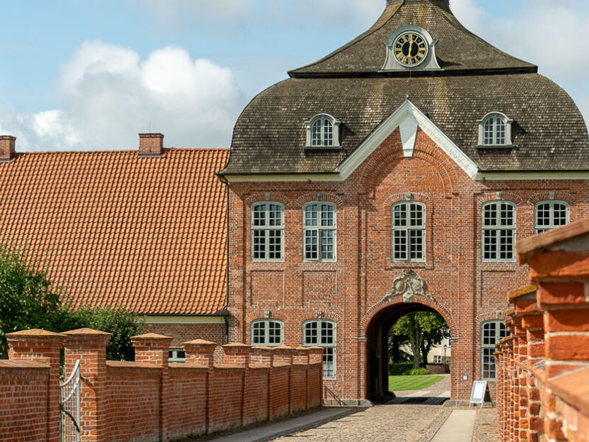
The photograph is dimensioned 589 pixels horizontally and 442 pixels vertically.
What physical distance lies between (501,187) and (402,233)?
3.57 metres

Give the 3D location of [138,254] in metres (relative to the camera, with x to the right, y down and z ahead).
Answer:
(-5.55, 1.20, 44.32)

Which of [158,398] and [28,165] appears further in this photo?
[28,165]

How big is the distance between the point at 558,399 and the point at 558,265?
21.2 inches

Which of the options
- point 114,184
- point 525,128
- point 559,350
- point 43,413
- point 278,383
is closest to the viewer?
point 559,350

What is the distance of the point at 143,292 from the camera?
42871mm

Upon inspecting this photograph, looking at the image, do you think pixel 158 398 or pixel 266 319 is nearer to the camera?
pixel 158 398

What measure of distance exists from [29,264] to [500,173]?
15312 millimetres

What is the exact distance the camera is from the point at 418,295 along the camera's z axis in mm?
40951

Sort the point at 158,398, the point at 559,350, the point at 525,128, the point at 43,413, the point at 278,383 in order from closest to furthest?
the point at 559,350 → the point at 43,413 → the point at 158,398 → the point at 278,383 → the point at 525,128

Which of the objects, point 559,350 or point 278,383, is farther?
point 278,383

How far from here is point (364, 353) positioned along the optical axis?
40874mm

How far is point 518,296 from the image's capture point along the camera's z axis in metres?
9.13

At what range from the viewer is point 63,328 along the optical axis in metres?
34.8

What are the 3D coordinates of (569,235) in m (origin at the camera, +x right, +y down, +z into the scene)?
(1.13, 0.06, 5.14)

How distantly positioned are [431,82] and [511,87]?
8.93 feet

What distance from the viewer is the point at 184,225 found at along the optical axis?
4493 cm

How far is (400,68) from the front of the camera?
4217 centimetres

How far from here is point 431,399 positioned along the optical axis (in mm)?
45489

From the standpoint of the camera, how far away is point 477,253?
133ft

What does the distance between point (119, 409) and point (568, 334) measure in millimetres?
16180

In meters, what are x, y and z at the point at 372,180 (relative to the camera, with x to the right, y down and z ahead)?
(2.54, -1.33, 40.89)

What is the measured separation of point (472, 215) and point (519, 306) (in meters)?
31.3
